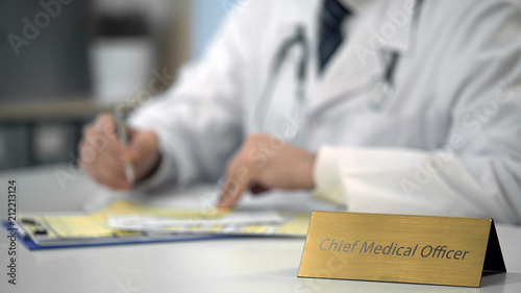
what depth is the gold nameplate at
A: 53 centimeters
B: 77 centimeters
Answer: B
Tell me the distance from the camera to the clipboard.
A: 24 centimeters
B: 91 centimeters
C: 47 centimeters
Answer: B
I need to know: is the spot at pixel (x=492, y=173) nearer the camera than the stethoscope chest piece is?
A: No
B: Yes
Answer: B
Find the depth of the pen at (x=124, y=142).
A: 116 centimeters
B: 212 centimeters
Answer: A
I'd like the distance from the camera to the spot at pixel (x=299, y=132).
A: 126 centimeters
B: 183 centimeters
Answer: A
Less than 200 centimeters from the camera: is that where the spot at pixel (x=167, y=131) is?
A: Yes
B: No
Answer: A
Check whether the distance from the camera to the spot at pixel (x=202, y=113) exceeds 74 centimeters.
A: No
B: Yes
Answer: B
